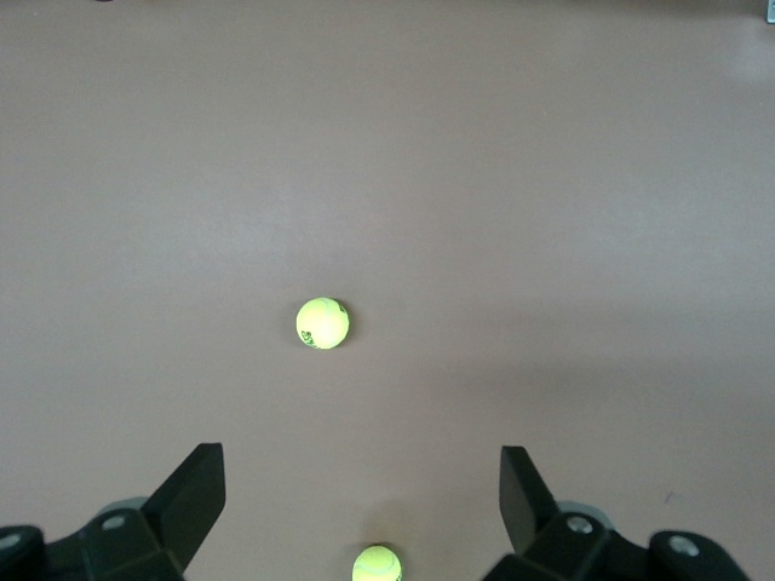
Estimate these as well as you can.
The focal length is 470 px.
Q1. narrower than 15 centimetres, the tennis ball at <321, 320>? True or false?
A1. True

